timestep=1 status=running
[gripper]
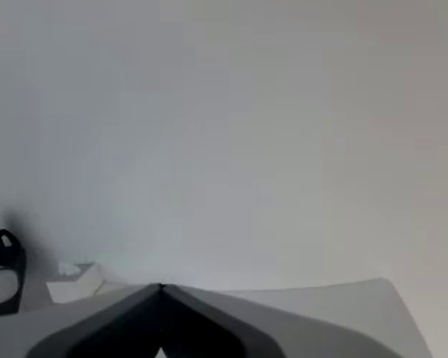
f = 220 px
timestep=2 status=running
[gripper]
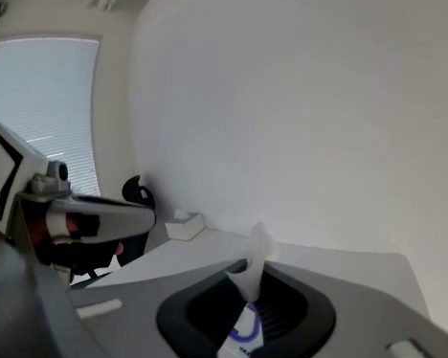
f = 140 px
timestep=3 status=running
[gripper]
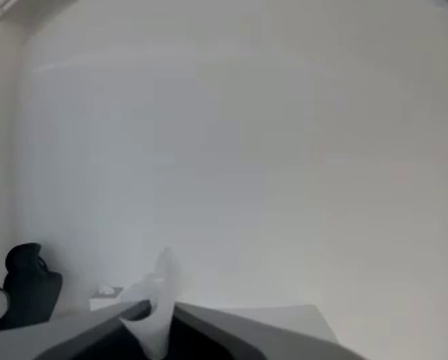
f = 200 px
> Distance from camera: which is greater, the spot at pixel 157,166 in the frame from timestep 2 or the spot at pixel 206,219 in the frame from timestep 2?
spot at pixel 157,166 in the frame from timestep 2
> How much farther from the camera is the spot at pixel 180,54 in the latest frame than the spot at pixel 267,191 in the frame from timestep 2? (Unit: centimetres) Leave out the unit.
36.5
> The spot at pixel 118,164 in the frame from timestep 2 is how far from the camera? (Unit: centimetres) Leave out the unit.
104.5
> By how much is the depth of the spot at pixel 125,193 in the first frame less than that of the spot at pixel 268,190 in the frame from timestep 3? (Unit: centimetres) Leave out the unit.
20.3
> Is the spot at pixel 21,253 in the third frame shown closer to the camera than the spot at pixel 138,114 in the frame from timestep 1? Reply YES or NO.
NO.
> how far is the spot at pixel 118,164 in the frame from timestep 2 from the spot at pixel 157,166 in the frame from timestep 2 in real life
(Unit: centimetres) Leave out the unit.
52.4
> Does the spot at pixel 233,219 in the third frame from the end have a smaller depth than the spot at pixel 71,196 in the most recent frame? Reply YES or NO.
YES.
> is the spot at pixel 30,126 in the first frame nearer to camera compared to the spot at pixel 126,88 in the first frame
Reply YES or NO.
NO.
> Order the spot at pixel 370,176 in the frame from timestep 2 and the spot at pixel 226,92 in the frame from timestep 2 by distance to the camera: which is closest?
spot at pixel 370,176 in the frame from timestep 2
